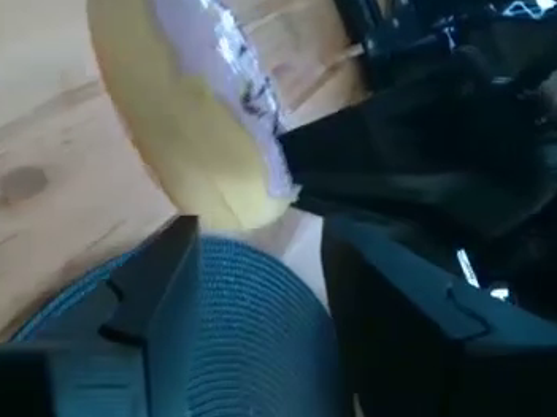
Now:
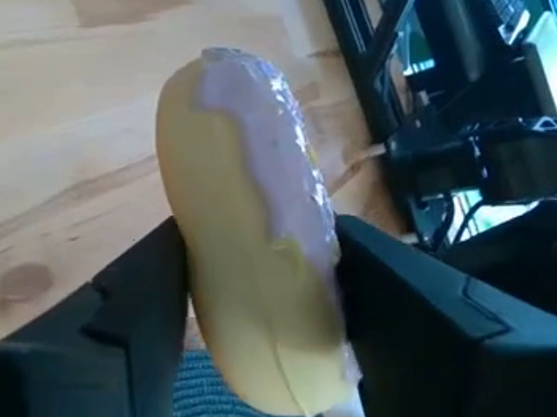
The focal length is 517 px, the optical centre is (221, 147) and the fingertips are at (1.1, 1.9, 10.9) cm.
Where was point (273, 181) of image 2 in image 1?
[180, 35]
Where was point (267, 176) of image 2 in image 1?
[175, 33]
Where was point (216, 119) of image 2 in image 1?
out of view
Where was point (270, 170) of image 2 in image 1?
[177, 28]
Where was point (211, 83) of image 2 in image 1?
out of view
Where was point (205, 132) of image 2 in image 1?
[124, 6]
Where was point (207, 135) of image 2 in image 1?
[125, 8]
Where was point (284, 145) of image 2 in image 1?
[190, 5]
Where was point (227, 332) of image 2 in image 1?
[178, 179]
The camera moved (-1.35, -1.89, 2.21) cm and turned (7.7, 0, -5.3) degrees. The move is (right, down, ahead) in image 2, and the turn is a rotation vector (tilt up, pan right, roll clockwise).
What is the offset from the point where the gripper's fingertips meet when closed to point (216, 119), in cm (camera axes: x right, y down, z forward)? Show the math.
Same point in image 1: out of view, so can't triangulate
Depth ≈ 9.3 cm
Right of the camera = (x - centre x) · depth / focal length = (216 - 221) · 9.3 / 517 = -0.1 cm
Down from the camera = (y - centre y) · depth / focal length = (119 - 147) · 9.3 / 517 = -0.5 cm
From the fingertips = (right, down, depth) - fingertips = (-0.1, -0.5, 9.3) - (1.1, 1.9, 10.9) = (-1.2, -2.4, -1.6) cm
Between the fingers? no
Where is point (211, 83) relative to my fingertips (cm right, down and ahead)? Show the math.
Same point in image 1: out of view, so can't triangulate
Depth ≈ 9.5 cm
Right of the camera = (x - centre x) · depth / focal length = (211 - 221) · 9.5 / 517 = -0.2 cm
Down from the camera = (y - centre y) · depth / focal length = (83 - 147) · 9.5 / 517 = -1.2 cm
From the fingertips = (right, down, depth) - fingertips = (-0.2, -1.2, 9.5) - (1.1, 1.9, 10.9) = (-1.3, -3.1, -1.4) cm
Between the fingers? no
